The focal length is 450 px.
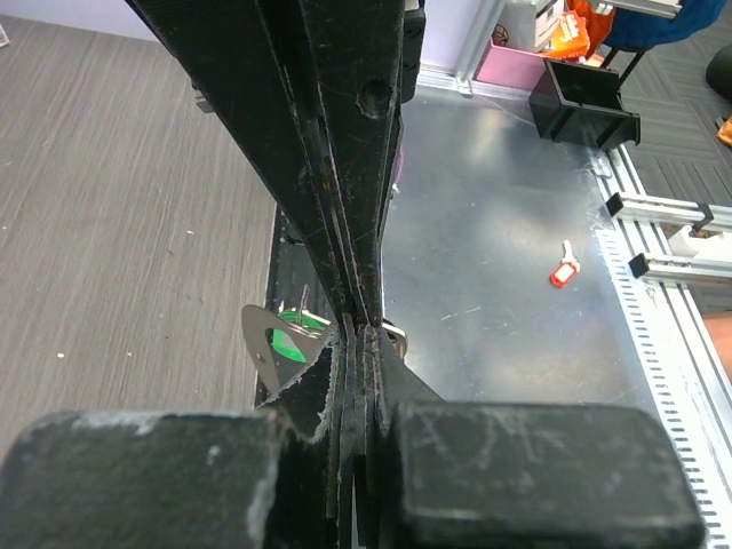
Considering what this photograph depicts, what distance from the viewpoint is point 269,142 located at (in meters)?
0.11

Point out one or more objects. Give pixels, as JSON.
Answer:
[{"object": "keyring", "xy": [395, 332]}]

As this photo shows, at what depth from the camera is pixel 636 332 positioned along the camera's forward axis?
58.9cm

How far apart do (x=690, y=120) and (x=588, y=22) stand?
5.703 ft

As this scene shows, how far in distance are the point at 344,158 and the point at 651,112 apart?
2901 mm

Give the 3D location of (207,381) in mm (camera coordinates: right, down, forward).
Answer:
(-159, 105, 448)

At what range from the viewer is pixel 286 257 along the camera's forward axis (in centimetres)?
54.0

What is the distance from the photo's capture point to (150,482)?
3.1 cm

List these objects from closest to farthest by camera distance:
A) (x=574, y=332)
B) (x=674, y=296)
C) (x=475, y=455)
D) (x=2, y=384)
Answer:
(x=475, y=455)
(x=2, y=384)
(x=574, y=332)
(x=674, y=296)

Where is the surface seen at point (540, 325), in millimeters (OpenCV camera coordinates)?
(218, 61, 564)

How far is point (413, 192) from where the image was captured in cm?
63.4

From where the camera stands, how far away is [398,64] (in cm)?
9.6

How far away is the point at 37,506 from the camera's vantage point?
0.03 m

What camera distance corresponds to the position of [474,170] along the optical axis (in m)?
0.68

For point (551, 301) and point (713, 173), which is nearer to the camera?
point (551, 301)

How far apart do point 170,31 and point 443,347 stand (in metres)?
0.47

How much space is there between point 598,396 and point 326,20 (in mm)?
560

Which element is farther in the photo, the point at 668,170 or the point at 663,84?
the point at 663,84
